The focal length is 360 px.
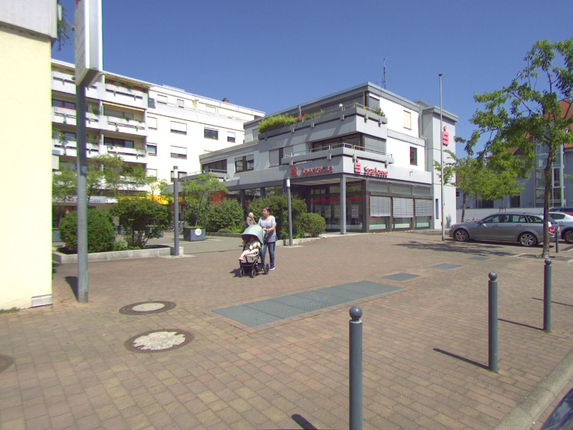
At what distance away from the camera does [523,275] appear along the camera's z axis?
8243 mm

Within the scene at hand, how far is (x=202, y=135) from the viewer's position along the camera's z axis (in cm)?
4250

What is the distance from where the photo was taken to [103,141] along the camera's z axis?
35599 millimetres

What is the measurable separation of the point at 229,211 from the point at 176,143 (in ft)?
59.8

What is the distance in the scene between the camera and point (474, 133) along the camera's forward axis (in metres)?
12.2

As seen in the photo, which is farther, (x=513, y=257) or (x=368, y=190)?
(x=368, y=190)

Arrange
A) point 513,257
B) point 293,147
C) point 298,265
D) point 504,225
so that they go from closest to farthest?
point 298,265 < point 513,257 < point 504,225 < point 293,147

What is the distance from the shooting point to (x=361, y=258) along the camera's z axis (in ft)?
35.4

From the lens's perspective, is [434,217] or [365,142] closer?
[365,142]

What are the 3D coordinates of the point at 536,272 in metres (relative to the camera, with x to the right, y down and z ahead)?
(6.33, 1.39, 8.79)

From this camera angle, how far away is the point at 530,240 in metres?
14.9

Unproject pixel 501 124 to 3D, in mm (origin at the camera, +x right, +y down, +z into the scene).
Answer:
(7445, -3018, 12034)

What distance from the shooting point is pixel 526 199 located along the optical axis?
35.1m

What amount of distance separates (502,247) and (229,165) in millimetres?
23837

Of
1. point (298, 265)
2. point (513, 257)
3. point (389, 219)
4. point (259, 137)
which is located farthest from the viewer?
point (259, 137)

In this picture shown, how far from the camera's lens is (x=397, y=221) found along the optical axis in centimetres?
2488

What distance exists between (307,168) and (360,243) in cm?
788

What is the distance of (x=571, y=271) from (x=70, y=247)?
14127mm

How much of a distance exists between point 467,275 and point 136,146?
115ft

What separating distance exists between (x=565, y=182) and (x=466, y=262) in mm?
29609

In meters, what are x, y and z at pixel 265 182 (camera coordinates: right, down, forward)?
(-1.52, -2.23, 25.57)

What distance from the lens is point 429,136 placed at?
28044 mm
